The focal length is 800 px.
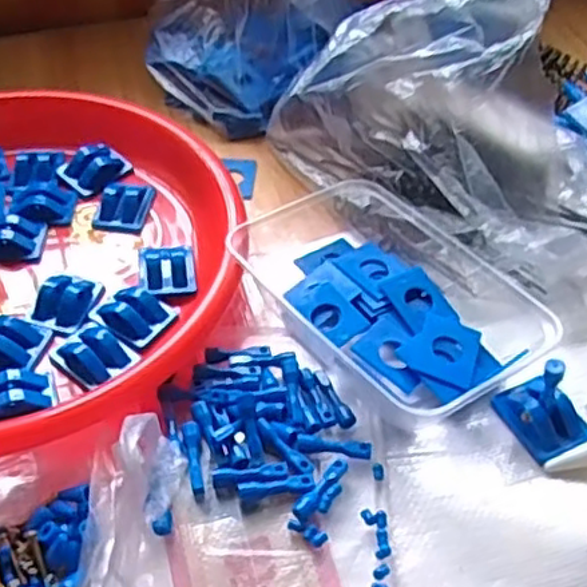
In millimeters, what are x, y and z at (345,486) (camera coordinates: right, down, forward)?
(25, 95, 392)

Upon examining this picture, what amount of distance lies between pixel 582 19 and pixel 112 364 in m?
0.540

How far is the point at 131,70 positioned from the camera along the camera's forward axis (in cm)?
67.0

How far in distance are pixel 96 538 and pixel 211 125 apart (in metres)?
0.340

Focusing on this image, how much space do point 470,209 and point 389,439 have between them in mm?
148

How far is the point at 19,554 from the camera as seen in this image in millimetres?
356

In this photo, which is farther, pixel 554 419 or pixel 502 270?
pixel 502 270

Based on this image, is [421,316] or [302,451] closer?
[302,451]

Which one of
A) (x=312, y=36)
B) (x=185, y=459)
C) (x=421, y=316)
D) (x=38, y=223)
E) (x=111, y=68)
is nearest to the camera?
(x=185, y=459)

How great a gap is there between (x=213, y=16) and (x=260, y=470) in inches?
14.24

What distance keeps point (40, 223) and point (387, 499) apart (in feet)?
0.945

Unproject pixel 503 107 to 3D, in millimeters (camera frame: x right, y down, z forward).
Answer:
(148, -131, 578)

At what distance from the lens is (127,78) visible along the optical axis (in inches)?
26.13

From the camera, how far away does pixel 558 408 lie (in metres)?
0.411

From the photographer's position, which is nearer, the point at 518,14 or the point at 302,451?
the point at 302,451

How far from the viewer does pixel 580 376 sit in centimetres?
44.6

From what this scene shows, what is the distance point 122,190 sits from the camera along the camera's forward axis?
530 mm

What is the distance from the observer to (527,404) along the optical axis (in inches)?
16.49

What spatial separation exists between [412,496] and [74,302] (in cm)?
21.9

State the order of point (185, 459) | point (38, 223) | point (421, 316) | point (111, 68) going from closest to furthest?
point (185, 459)
point (421, 316)
point (38, 223)
point (111, 68)

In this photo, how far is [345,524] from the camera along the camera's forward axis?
0.381m

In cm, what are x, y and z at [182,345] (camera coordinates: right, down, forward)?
(-6.1, 2.9, 43.5)

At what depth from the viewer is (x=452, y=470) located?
402 millimetres
